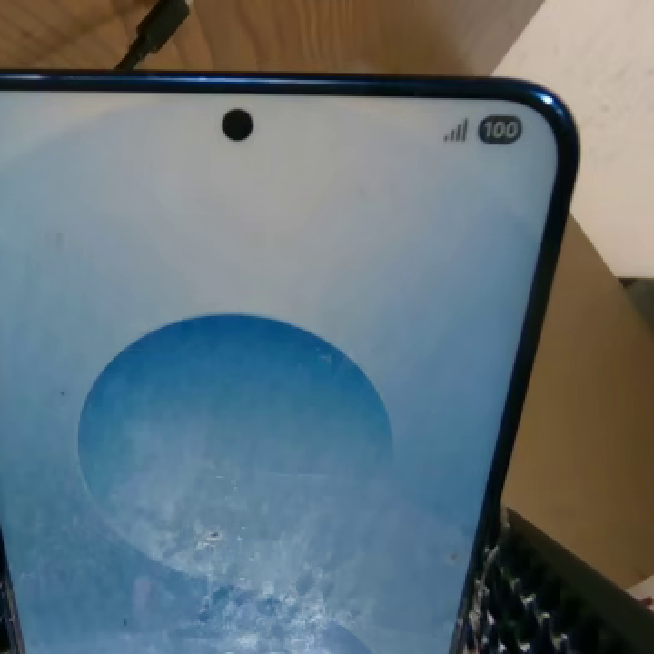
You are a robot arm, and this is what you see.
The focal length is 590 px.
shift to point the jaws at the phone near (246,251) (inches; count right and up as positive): (0.0, 2.0)
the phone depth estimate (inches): 2.7
